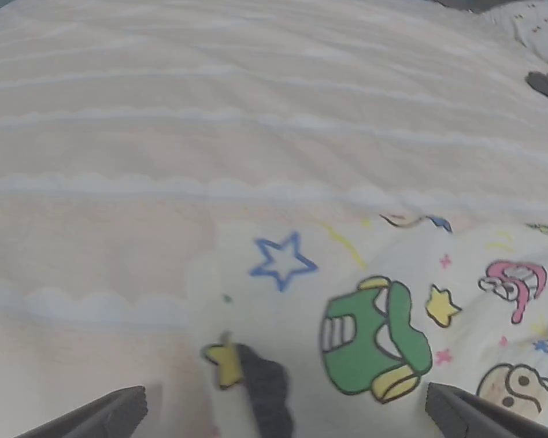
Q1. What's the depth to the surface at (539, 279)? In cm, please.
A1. 14 centimeters

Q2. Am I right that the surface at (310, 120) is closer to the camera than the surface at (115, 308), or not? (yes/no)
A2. no

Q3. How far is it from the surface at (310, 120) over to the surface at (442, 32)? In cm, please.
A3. 55 centimeters

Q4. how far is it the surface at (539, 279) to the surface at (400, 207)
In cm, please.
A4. 10 centimeters

